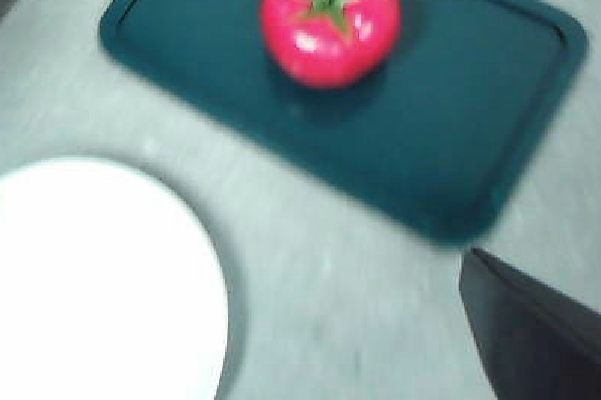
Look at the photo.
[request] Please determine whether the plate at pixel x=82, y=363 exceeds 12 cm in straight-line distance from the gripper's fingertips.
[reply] Yes.
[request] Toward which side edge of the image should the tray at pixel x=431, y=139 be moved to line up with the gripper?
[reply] Left.
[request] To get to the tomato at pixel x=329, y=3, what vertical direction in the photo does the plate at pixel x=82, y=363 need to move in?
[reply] Up.
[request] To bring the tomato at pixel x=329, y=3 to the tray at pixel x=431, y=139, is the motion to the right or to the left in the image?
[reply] Right.
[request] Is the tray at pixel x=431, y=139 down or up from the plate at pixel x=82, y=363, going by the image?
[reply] Up.
